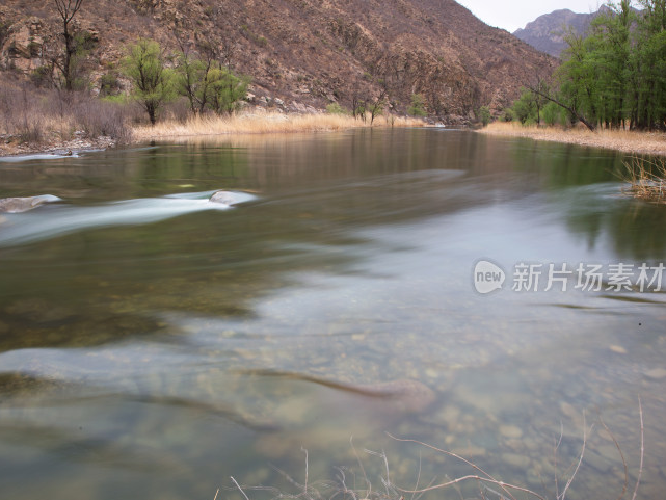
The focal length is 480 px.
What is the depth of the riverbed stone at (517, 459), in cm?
181.1
